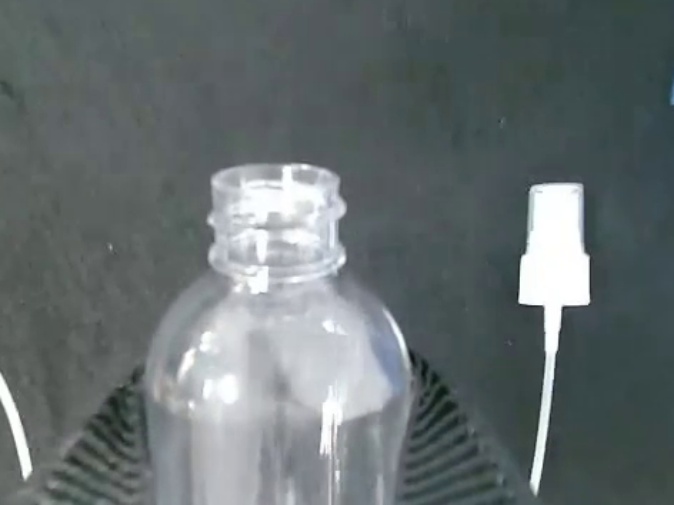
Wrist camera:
1. How far back from the lens is the spot at pixel (480, 126) (cm)?
Depth: 24.2 cm.
2. If I'm looking through this camera, how far away is the spot at pixel (209, 197) (cm)?
Estimated at 23.5 cm.
3. Quick check: how far is the spot at pixel (480, 126) from the spot at pixel (547, 150) (cm)?
They're about 2.6 cm apart.
4. How far does the spot at pixel (497, 62) lie from the point of view of this shot (cm)?
The depth is 24.2 cm.
5. please estimate depth for the spot at pixel (547, 150)
I need it in cm.
Its depth is about 24.3 cm.
6. what depth is the spot at pixel (443, 251) at
I need it in cm.
The spot at pixel (443, 251) sits about 24.0 cm away.
7. In the actual world, the spot at pixel (497, 62) is how far from the spot at pixel (194, 246) (cm)?
About 12.9 cm apart.
8. What's the distance to the spot at pixel (120, 361) from the camera position (cm)?
I'd estimate 23.6 cm.
